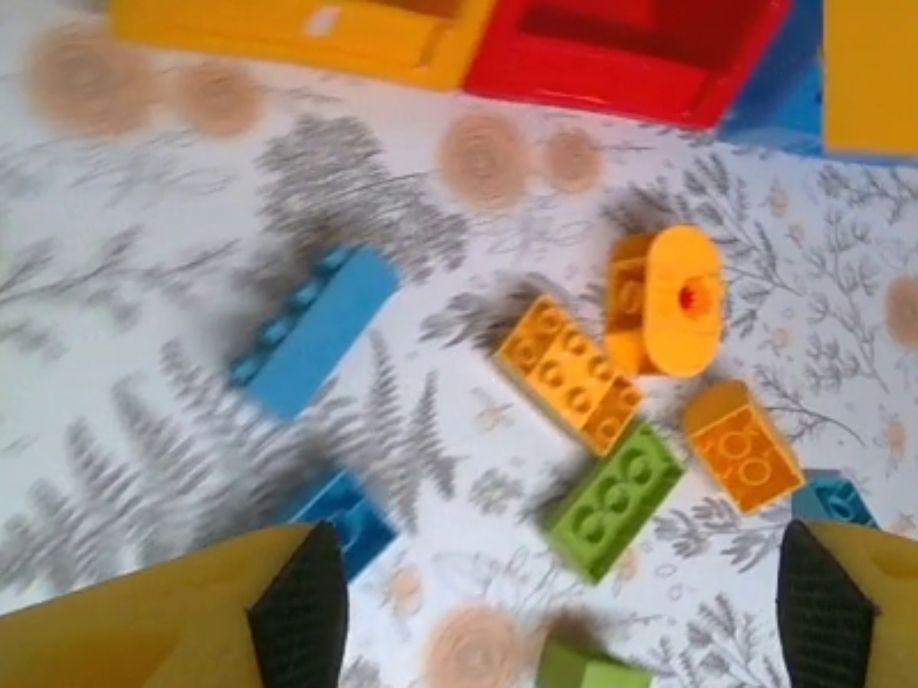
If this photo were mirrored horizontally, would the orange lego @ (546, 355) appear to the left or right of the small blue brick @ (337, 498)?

left

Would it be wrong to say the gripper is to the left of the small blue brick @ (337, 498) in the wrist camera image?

yes

